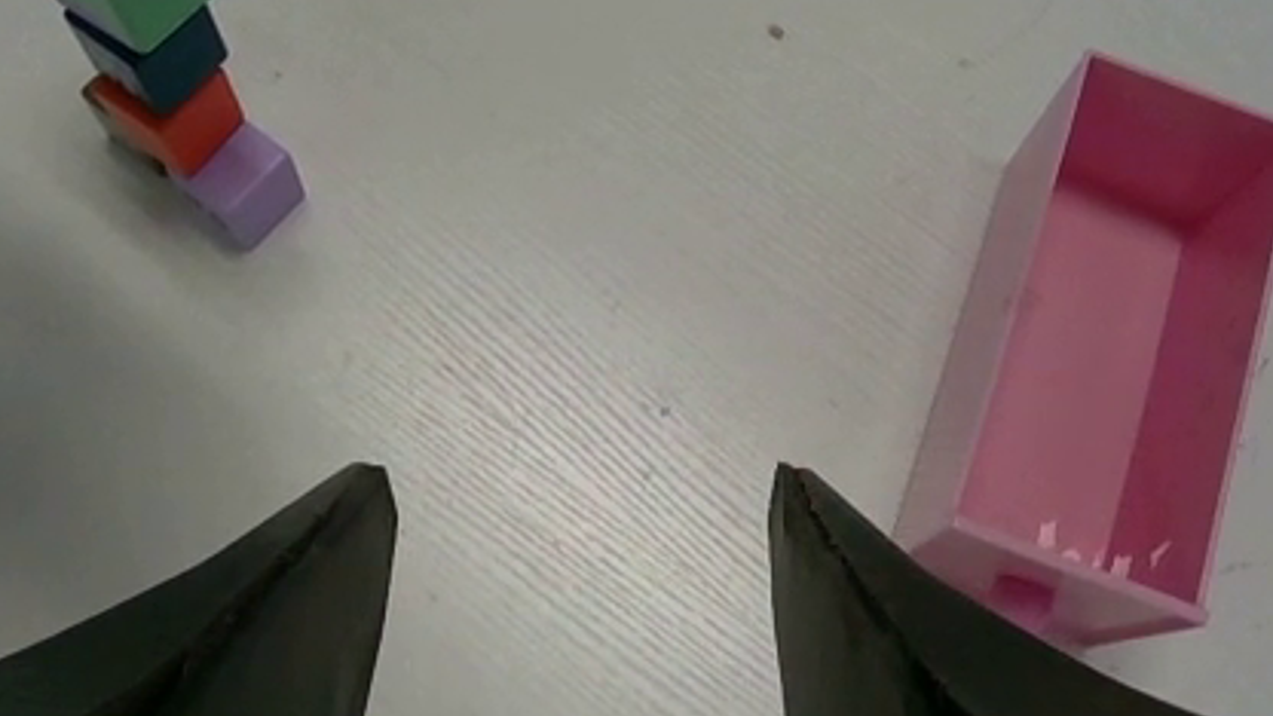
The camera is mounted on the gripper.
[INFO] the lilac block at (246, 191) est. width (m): 0.032
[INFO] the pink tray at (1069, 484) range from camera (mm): 408
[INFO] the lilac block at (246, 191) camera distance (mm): 394
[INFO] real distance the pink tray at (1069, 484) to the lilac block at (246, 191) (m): 0.294
